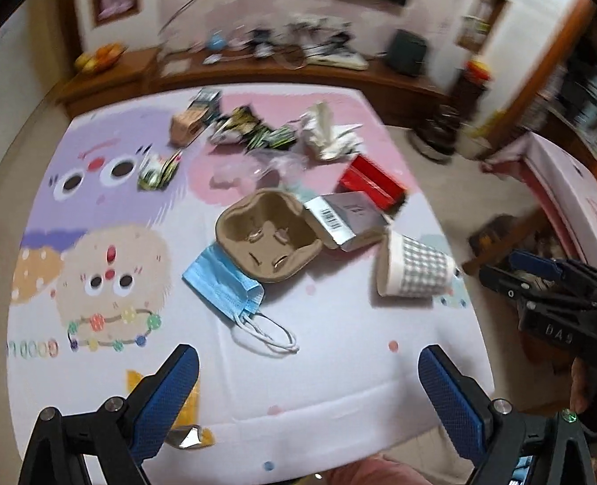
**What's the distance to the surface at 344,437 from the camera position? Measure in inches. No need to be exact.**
9in.

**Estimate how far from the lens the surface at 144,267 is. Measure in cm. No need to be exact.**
28cm.

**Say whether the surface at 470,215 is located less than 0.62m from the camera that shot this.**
Nope.

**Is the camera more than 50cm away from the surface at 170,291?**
Nope.

